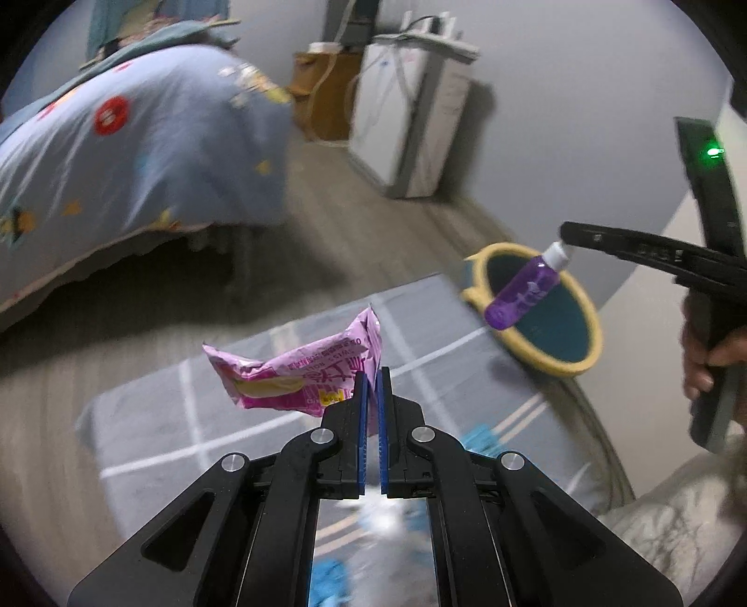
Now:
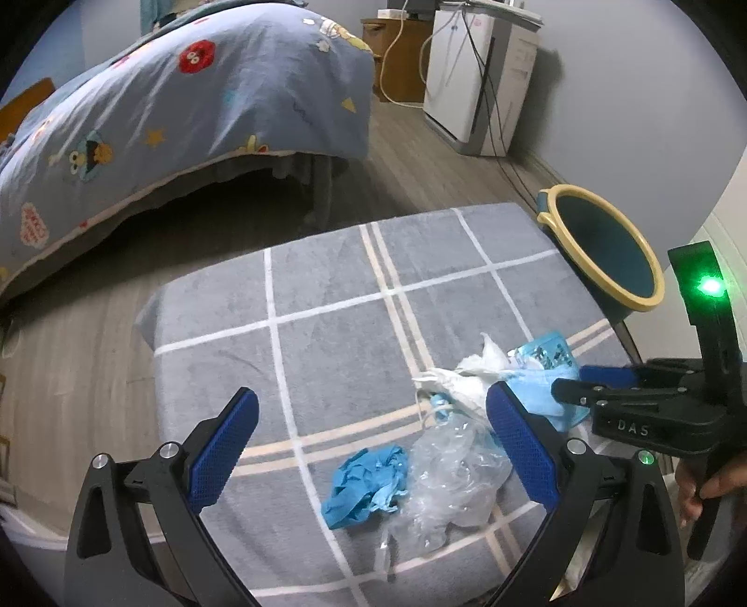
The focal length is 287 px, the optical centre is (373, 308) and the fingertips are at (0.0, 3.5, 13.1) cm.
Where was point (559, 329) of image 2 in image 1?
[487, 418]
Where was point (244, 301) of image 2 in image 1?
[171, 425]
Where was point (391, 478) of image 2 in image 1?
[333, 589]
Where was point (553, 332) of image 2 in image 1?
[480, 424]
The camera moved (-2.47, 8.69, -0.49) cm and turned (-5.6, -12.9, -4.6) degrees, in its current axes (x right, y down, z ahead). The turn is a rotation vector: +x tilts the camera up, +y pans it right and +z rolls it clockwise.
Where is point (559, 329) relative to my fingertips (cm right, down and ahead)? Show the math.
Match in image 1: (487, 418)
Lens distortion: too large to triangulate
Estimated depth ≈ 27.4 cm
Right of the camera ≈ 21.0 cm
Down from the camera ≈ 2.4 cm
Offset = (right, down, depth) - fingertips = (21.0, 2.4, 27.4) - (0.0, 3.5, 13.1) = (21.0, -1.1, 14.3) cm
Between the fingers? no
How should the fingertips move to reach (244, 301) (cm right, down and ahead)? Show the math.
Match in image 1: (171, 425)
Lens distortion: too large to triangulate
Estimated depth ≈ 27.7 cm
Right of the camera ≈ -13.3 cm
Down from the camera ≈ -0.7 cm
Offset = (right, down, depth) - fingertips = (-13.3, -0.7, 27.7) - (0.0, 3.5, 13.1) = (-13.3, -4.2, 14.6) cm
Between the fingers? no
